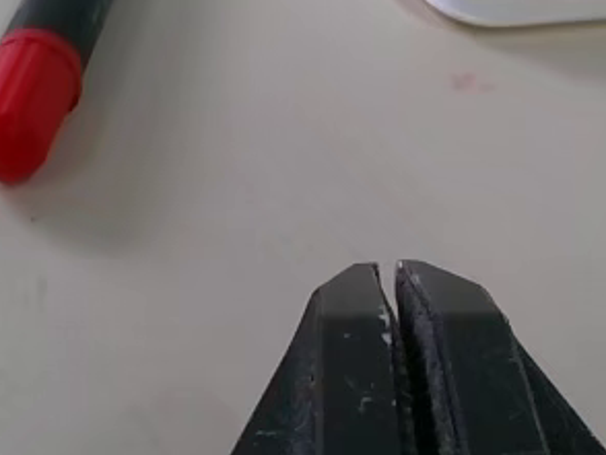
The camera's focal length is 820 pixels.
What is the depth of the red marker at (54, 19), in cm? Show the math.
Actual size: about 1.7 cm
Edge pixels: (20, 3), (97, 39)
Apparent size = sqrt((97 - 20)^2 + (39 - 3)^2) = 85 px
Depth = focal length * actual size / apparent size = 820 * 1.7 / 85 = 16.4 cm
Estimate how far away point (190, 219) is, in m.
0.157
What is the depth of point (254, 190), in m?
0.166
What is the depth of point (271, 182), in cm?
16.9
